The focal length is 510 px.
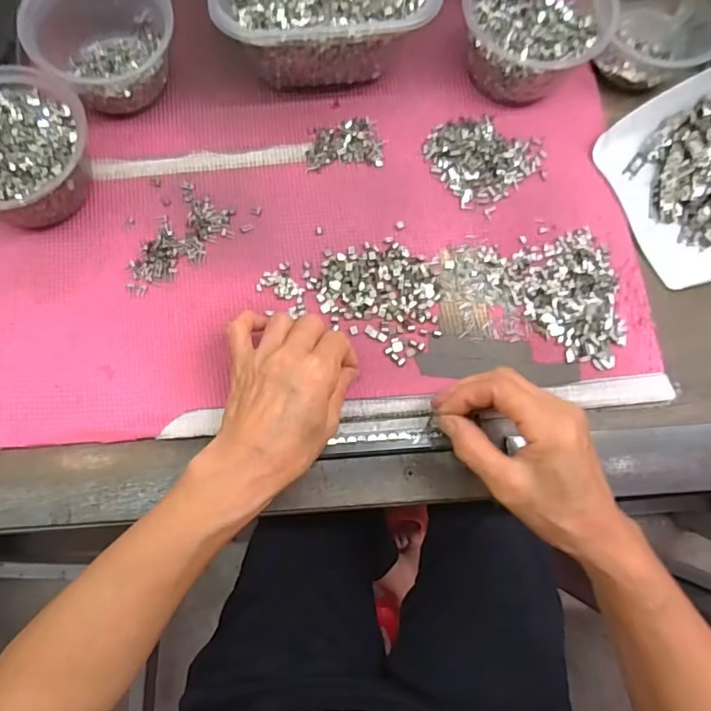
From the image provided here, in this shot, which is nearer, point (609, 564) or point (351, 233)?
point (609, 564)

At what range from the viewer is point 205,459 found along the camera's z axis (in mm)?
300

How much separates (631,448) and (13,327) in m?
0.478

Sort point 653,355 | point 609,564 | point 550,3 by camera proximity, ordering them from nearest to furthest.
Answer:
point 609,564 < point 653,355 < point 550,3

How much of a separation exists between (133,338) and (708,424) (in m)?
0.442

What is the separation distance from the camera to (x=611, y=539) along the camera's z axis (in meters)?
0.301

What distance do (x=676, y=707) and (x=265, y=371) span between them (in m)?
0.316

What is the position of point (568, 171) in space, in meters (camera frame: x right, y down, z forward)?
(0.175, -0.150, 0.459)

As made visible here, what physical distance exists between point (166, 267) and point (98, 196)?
8.6cm

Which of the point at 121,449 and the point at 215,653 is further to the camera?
the point at 215,653

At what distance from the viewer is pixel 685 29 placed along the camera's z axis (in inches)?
19.63

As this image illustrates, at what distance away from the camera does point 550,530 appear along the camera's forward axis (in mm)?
305

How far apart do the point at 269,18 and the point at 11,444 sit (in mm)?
373

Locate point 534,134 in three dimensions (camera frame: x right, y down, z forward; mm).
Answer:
(149, -184, 467)

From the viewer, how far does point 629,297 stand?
428 millimetres

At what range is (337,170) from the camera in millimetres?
445

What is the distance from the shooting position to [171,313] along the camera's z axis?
0.398 metres

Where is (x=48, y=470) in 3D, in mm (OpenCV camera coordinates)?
(-229, 85, 359)

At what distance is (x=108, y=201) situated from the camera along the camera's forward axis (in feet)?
1.377

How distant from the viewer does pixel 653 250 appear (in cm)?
45.1

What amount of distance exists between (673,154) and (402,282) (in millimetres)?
248

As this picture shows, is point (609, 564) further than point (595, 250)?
No

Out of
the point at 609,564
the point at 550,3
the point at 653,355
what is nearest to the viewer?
the point at 609,564
